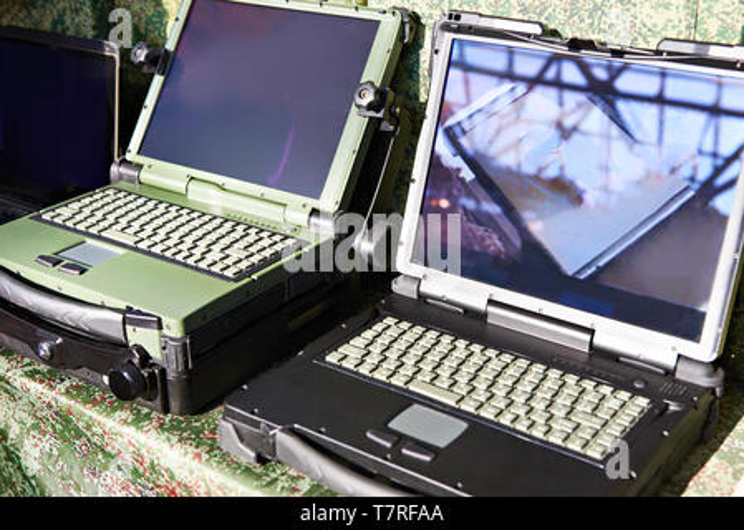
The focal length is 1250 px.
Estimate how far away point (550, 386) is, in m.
1.039
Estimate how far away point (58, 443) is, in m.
1.149
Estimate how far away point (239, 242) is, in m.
1.181
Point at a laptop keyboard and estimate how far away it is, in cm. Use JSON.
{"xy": [494, 385], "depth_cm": 104.4}
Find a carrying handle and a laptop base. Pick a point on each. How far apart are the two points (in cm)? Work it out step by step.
Carrying handle: at (328, 469), depth ≈ 97.0 cm
Laptop base: at (456, 461), depth ≈ 95.9 cm
Offset in the image plane ≈ 9.9 cm
Depth offset = 97.0 - 95.9 = 1.1 cm
Total distance = √(offset in the image plane² + depth offset²) = √(9.9² + 1.1²) = 10.0 cm
